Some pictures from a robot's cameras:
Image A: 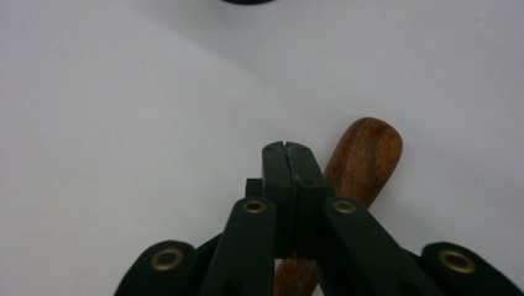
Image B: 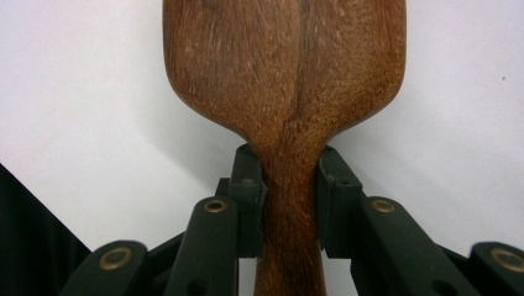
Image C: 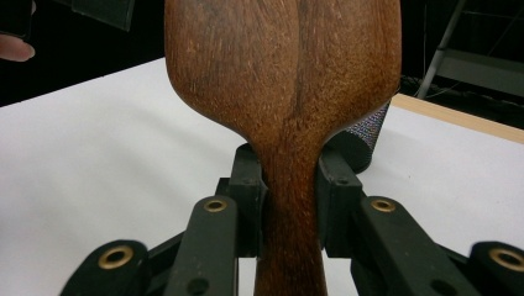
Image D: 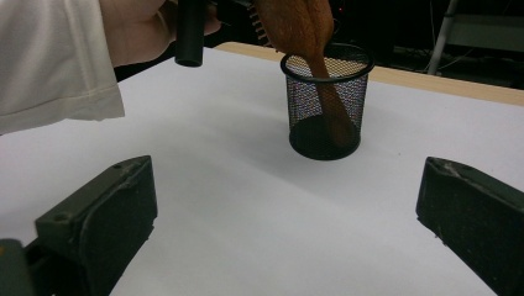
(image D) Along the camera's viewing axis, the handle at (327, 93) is 24.2 centimetres out.
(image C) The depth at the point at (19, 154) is 31.6 centimetres.
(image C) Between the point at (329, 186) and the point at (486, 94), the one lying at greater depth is the point at (486, 94).
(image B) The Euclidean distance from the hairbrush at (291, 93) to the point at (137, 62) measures 10.4 centimetres.
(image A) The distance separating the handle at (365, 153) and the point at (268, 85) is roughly 7.4 centimetres.
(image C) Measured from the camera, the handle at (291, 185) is 7.2 centimetres away.
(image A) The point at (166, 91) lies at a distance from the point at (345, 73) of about 11.6 centimetres.
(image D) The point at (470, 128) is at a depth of 30.6 centimetres.
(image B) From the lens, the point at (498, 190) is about 12.1 centimetres away.
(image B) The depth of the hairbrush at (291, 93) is 6.7 centimetres.
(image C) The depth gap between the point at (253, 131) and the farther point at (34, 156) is 24.1 centimetres.
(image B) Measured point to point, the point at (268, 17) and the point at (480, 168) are 12.2 centimetres apart.
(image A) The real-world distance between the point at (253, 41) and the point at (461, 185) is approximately 15.1 centimetres.
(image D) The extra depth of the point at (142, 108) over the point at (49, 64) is 26.5 centimetres.
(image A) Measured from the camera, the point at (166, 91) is 17.5 centimetres away.
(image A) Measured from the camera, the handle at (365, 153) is 13.0 centimetres away.
